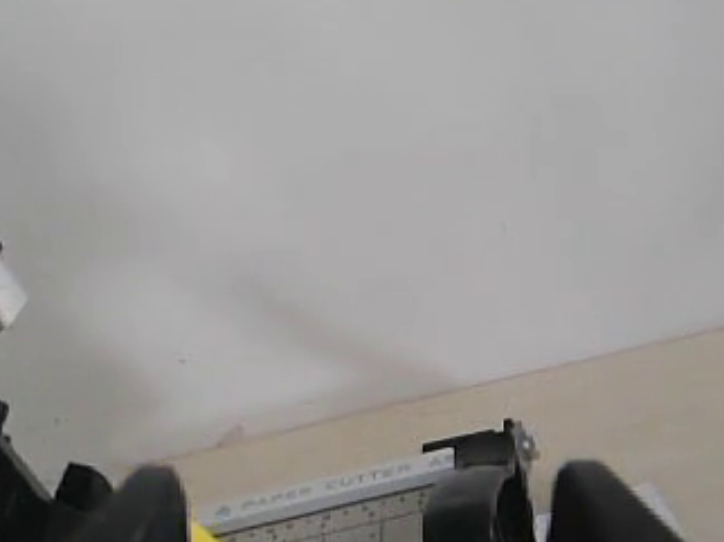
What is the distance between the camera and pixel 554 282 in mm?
669

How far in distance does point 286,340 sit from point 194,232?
9.1cm

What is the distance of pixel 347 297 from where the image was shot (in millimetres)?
682

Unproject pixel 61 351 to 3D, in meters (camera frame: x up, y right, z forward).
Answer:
(-0.051, -0.191, 0.712)

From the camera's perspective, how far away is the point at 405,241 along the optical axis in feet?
2.17

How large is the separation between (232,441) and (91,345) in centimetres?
11.2

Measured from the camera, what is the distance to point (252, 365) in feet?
2.33

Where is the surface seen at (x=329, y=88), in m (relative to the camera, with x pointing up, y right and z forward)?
(0.103, -0.018, 0.620)

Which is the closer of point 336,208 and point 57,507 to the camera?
point 57,507

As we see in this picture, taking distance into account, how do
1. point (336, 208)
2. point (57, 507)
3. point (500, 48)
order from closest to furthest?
point (57, 507)
point (500, 48)
point (336, 208)

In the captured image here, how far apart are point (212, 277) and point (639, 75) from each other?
27.9 cm

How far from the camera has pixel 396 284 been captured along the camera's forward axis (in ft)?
2.22

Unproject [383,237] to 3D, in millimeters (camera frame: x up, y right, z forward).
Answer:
(20, 13, 661)

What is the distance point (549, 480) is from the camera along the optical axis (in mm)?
592

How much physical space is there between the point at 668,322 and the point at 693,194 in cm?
8.6

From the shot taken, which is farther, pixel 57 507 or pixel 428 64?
pixel 428 64

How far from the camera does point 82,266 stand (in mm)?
683

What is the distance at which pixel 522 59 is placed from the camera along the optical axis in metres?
0.61

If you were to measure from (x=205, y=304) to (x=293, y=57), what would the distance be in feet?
0.56

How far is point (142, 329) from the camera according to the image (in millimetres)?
701

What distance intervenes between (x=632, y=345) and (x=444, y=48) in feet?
0.73

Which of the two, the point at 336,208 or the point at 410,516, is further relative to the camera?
the point at 336,208

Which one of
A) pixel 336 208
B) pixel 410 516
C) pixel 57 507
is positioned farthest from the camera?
pixel 336 208
